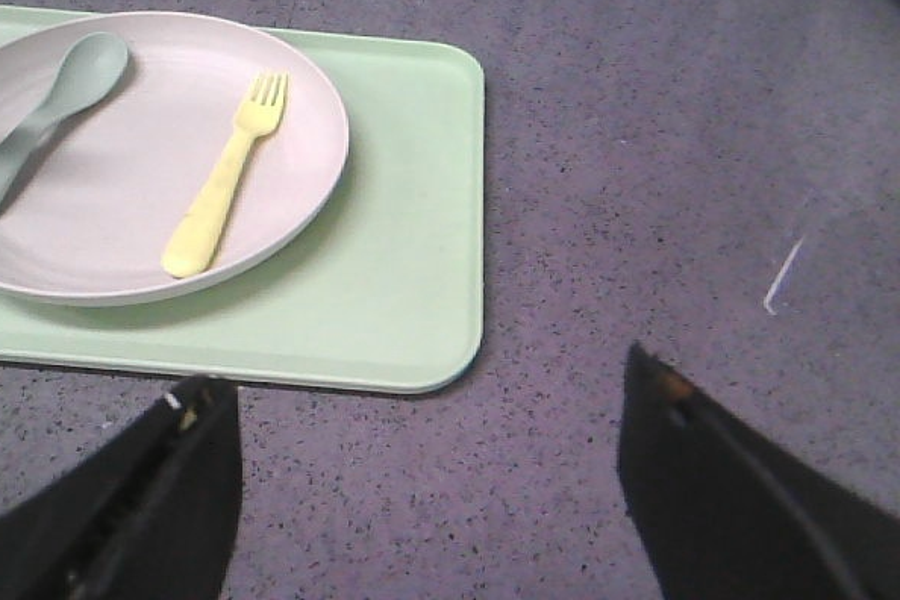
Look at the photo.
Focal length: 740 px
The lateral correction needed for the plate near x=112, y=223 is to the left.
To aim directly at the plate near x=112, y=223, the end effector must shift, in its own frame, down.
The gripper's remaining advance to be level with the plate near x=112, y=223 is 26.4 centimetres.
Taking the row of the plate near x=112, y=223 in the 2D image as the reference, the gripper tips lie below it.
